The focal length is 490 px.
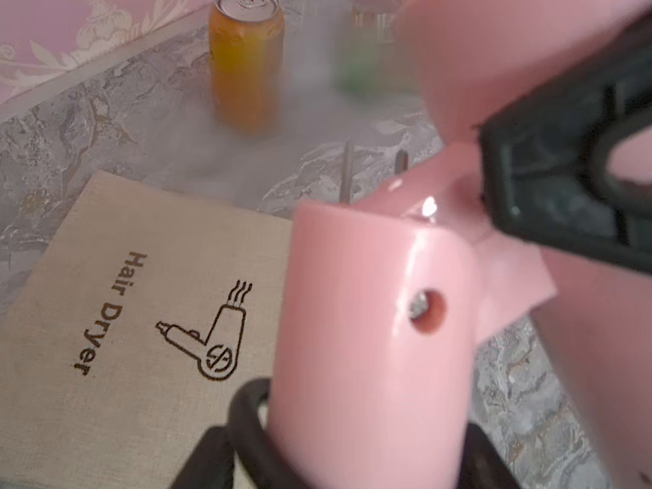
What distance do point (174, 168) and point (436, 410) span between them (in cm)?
41.0

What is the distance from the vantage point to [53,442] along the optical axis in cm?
32.8

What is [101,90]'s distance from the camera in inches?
18.83

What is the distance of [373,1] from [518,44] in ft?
2.25

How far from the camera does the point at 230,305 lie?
388mm

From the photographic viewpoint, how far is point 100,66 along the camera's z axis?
496 millimetres

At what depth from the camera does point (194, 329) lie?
0.38m

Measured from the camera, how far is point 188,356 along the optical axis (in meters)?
0.37

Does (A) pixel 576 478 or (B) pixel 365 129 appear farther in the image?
(B) pixel 365 129

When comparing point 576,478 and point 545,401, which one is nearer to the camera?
point 576,478

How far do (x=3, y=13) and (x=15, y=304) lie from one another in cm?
24.1

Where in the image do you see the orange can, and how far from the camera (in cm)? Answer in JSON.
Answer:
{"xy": [247, 63], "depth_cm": 40.9}

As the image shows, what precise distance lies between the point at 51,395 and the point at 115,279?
8.1 centimetres

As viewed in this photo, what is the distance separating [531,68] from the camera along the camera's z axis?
0.06 m

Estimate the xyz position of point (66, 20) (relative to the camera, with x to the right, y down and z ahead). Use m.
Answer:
(-0.252, -0.206, 0.469)

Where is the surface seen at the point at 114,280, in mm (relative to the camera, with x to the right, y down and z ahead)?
(-156, 22, 383)

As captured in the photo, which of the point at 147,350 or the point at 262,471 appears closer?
the point at 262,471

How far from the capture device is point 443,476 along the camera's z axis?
3.07 inches
